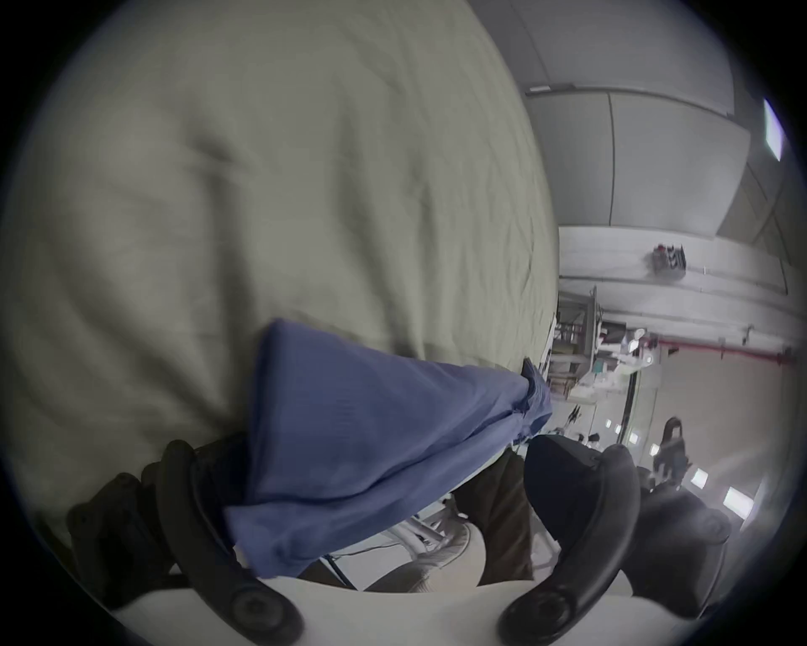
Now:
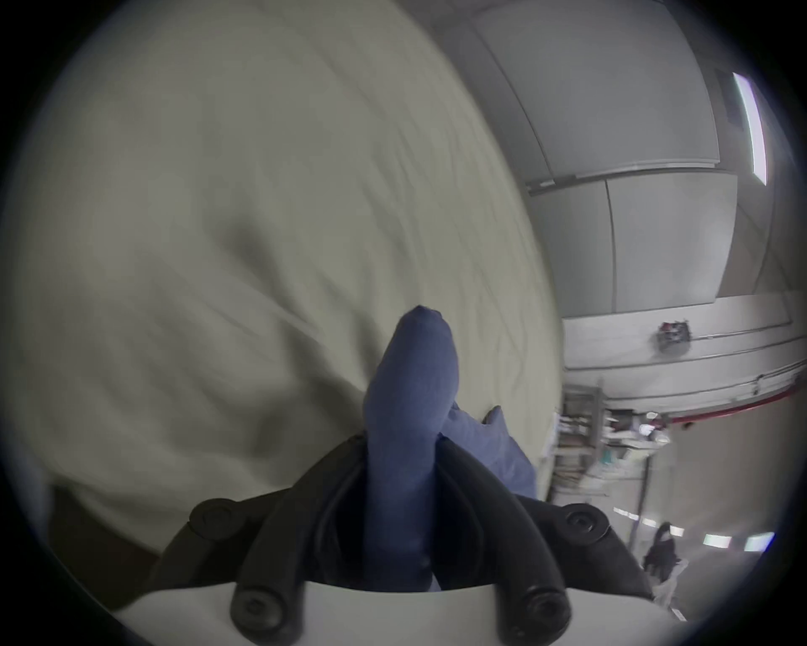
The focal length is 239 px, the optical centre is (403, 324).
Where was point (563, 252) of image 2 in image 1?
[559, 157]
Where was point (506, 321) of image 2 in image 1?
[515, 206]
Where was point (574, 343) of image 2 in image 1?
[569, 251]
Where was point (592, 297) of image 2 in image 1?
[589, 207]
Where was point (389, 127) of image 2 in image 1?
out of view
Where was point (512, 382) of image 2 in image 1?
[522, 278]
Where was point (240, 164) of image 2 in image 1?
out of view
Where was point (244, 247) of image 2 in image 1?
moved
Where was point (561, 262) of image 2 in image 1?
[557, 167]
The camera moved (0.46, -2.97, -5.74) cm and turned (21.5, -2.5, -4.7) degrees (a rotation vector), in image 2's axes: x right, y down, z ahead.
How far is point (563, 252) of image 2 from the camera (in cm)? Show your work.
In image 1: (559, 157)
Lens distortion: too large to triangulate
Estimated depth ~ 131.2 cm
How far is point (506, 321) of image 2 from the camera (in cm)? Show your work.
In image 1: (515, 206)
Lens distortion: too large to triangulate
Estimated depth ~ 35.5 cm
